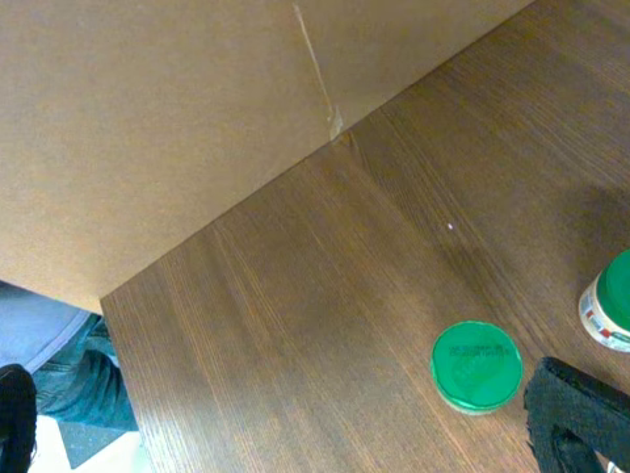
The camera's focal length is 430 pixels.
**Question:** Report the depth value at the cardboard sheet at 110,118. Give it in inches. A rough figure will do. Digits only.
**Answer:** 15

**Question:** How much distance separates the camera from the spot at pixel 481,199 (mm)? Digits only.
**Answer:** 472

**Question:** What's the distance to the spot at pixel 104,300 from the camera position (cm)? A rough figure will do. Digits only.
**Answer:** 56

